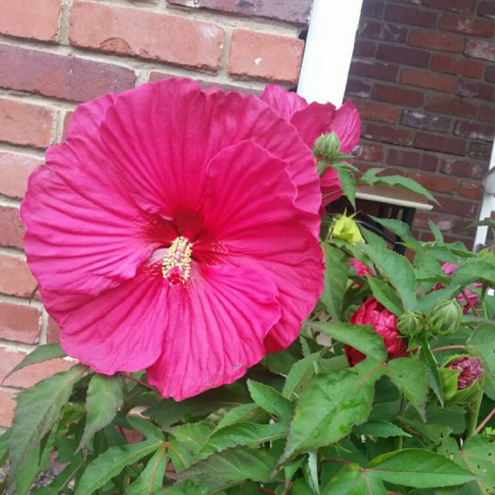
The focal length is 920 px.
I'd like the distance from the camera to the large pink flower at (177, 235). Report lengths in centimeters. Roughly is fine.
74 cm
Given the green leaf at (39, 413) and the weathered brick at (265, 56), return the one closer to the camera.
The green leaf
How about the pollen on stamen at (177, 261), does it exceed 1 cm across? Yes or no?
Yes
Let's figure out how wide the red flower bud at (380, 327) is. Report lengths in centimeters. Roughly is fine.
5 cm
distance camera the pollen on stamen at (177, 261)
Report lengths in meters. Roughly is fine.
0.72 m
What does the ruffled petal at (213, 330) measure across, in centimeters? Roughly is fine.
12 cm
